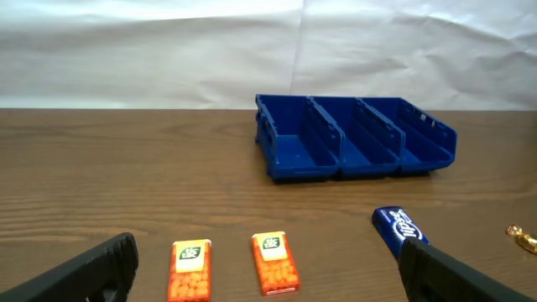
In the wrist view, how should the gripper be shifted to sit in line with the small orange plastic candy box seen at <189, 286>?
A: left 7.2 cm; up 14.2 cm B: right 7.2 cm; up 14.2 cm C: right 7.2 cm; down 14.2 cm D: left 7.2 cm; down 14.2 cm
D: left 7.2 cm; down 14.2 cm
Camera distance of the small orange plastic candy box seen at <189, 286>?
A: 24.3 cm B: 6.5 cm C: 3.3 cm D: 12.5 cm
A: 24.3 cm
